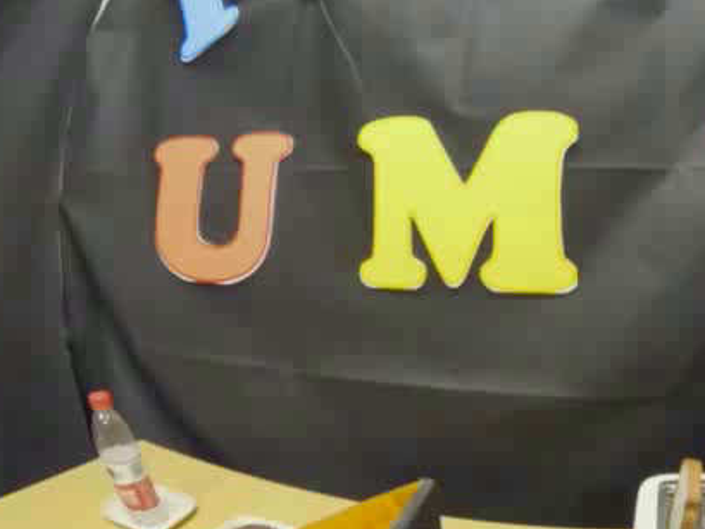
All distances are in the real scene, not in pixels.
- est. distance the spot at <609, 193> to the spot at <588, 257>: 4.4 in.
- front-most of the spot at <647, 393>, the spot at <311, 205>: The spot at <647, 393>.
- the spot at <662, 257> camera range: 27.3 in.
- the spot at <588, 257> camera distance: 29.3 in.
- nearer the camera, the spot at <609, 193> or the spot at <261, 417>: The spot at <609, 193>.
